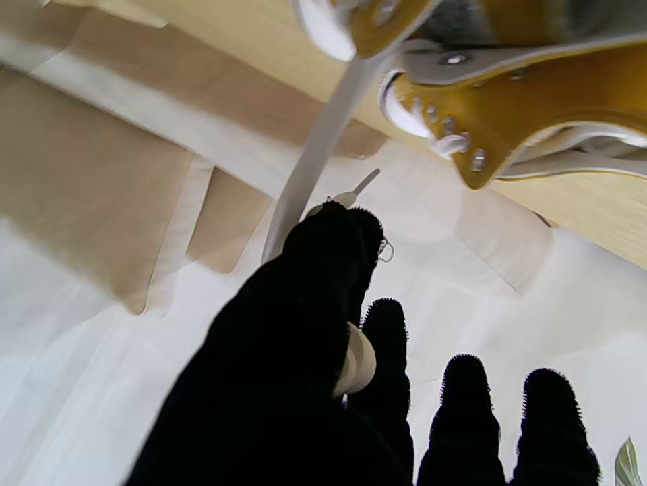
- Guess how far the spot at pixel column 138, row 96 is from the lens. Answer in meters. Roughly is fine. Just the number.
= 0.52
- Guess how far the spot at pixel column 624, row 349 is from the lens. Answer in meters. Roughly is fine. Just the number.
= 0.46
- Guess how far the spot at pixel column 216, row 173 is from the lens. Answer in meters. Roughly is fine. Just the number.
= 0.52
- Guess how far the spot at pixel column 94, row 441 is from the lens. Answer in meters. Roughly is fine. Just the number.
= 0.52
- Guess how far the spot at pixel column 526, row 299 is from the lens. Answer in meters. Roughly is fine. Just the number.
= 0.47
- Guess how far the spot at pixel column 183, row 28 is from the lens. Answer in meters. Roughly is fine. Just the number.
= 0.43
